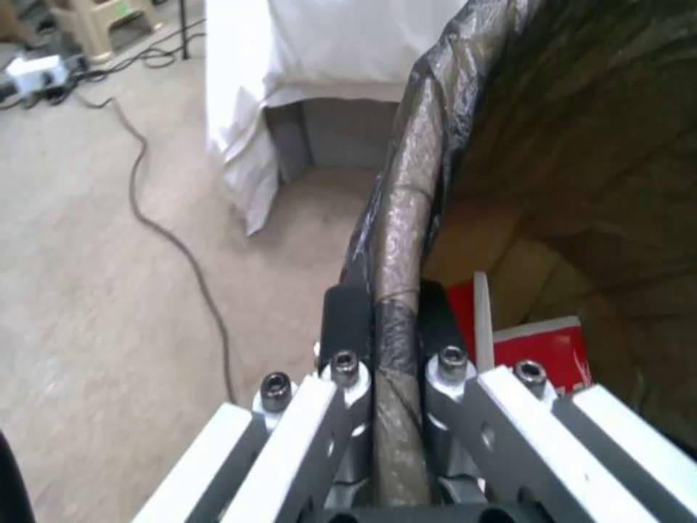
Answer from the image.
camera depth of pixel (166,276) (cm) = 76.1
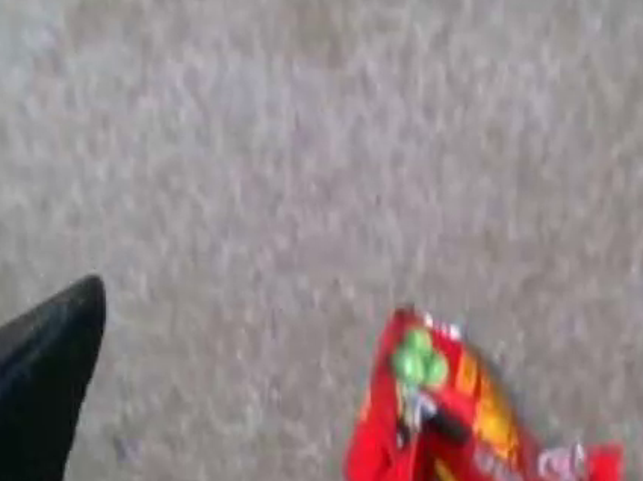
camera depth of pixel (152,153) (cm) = 26.1
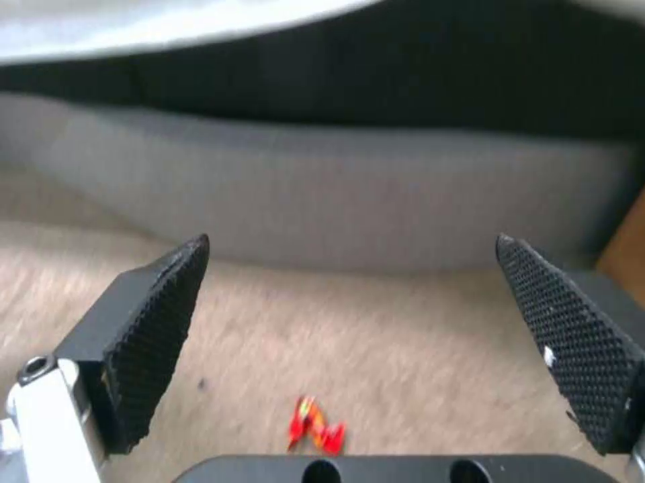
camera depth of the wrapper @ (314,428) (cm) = 42.6
